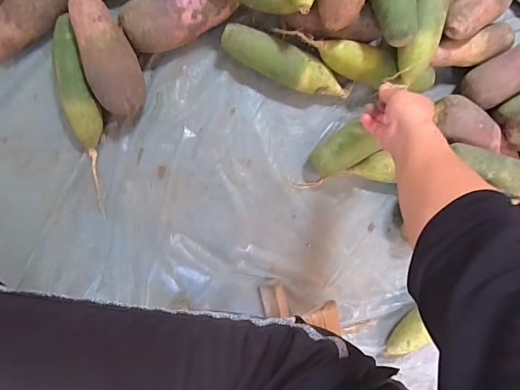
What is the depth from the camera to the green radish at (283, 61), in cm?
61.8
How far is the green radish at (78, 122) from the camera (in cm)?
59.8
